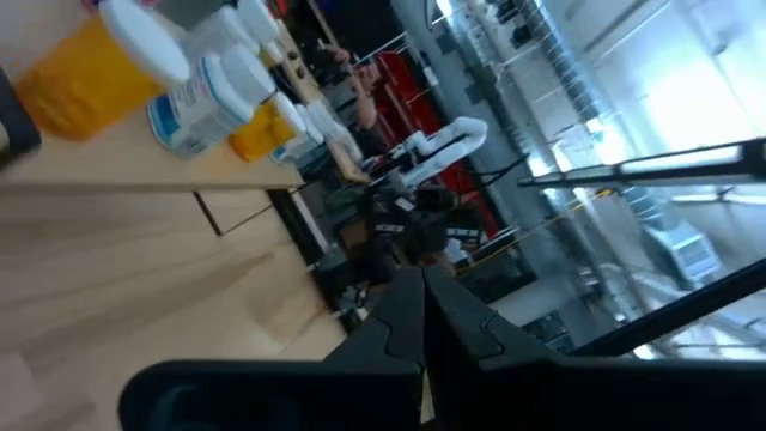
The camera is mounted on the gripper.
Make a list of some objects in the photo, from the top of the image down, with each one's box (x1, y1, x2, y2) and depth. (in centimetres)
- wooden shelf: [0, 0, 303, 193], 22.8 cm
- white pill bottle: [181, 0, 279, 62], 36.2 cm
- white pill bottle: [147, 44, 276, 158], 25.8 cm
- white pill bottle: [272, 104, 324, 164], 45.4 cm

